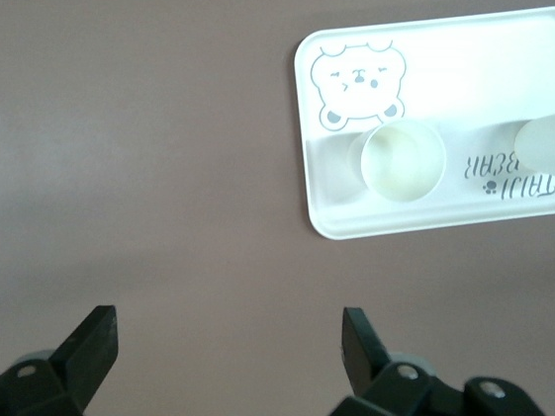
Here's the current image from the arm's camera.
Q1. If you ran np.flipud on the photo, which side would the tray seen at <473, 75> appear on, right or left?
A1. right

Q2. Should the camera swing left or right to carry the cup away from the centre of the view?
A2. left

